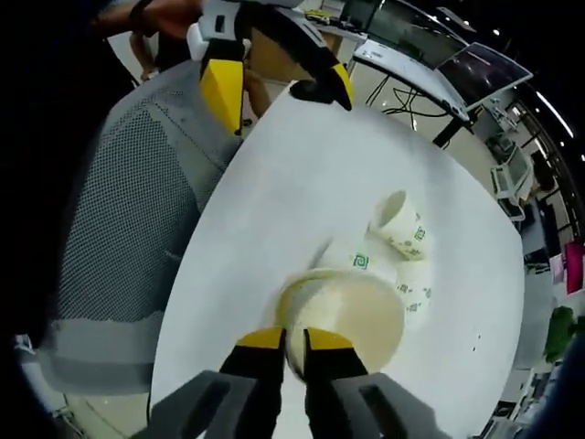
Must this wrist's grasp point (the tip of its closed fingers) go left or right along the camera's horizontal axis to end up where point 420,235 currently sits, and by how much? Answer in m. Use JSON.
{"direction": "right", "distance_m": 0.157}

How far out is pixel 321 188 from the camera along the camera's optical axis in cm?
27.7

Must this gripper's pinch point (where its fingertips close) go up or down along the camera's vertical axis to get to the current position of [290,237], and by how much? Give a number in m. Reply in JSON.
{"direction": "up", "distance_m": 0.052}

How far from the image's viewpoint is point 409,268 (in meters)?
0.202

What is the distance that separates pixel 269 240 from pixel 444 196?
1.301 ft

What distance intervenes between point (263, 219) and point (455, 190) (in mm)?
471

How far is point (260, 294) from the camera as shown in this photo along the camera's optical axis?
0.722ft

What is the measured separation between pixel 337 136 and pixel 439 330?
406mm

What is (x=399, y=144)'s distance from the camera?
13.84 inches

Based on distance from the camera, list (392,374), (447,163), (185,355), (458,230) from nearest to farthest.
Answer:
1. (185,355)
2. (392,374)
3. (458,230)
4. (447,163)

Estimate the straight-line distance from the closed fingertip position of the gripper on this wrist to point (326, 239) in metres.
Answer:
0.140

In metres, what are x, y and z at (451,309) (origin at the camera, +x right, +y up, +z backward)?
(0.300, -0.143, -0.253)

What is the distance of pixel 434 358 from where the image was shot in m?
0.221

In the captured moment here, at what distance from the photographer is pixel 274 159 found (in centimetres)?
28.1

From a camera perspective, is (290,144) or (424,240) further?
(290,144)

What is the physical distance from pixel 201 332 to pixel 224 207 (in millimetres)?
166

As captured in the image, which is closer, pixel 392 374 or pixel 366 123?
pixel 392 374

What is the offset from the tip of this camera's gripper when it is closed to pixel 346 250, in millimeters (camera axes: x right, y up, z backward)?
(45, 39, -70)

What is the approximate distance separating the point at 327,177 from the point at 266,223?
12.1 cm

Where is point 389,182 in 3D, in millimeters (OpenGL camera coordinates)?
(173, 94, -306)

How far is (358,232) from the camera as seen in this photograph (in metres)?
0.265

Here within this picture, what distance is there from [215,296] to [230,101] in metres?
0.204

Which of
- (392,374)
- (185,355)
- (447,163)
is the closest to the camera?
(185,355)

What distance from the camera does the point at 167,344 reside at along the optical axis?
179 mm

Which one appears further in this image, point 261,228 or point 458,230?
point 458,230

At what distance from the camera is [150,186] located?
18.0cm

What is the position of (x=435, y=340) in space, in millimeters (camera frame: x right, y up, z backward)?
(251, -188, -231)
